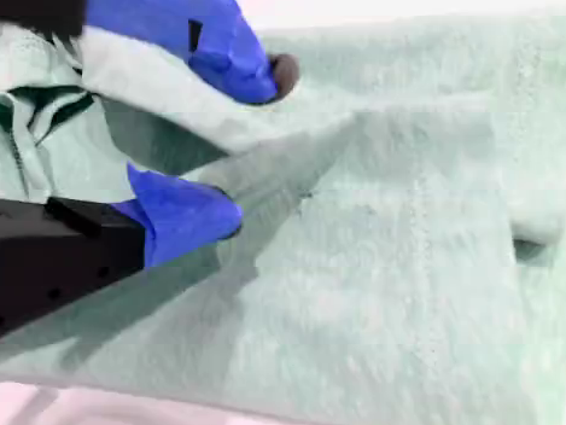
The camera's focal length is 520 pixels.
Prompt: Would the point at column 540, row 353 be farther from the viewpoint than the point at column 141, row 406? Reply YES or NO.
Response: NO.

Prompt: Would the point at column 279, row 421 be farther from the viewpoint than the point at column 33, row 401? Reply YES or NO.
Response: NO.

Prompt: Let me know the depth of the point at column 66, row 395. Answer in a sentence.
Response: The distance from the camera to the point at column 66, row 395 comes out to 167 mm.

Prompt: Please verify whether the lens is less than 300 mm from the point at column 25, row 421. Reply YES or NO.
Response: YES.

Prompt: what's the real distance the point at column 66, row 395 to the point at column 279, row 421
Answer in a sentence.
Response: The point at column 66, row 395 and the point at column 279, row 421 sit about 73 mm from each other.

